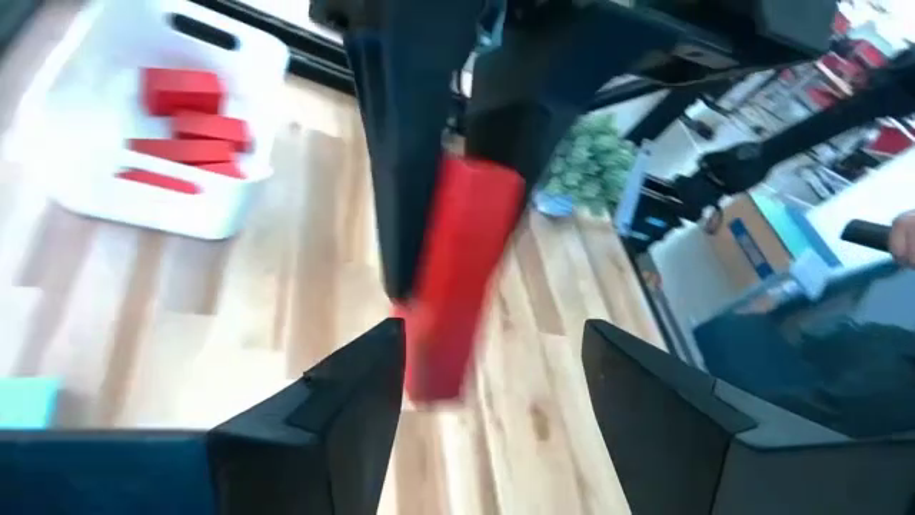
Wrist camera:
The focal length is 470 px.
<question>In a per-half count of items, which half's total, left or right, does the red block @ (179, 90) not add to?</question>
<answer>right</answer>
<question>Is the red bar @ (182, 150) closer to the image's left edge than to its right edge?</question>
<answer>yes</answer>
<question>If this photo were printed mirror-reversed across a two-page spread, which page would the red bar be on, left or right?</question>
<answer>right</answer>
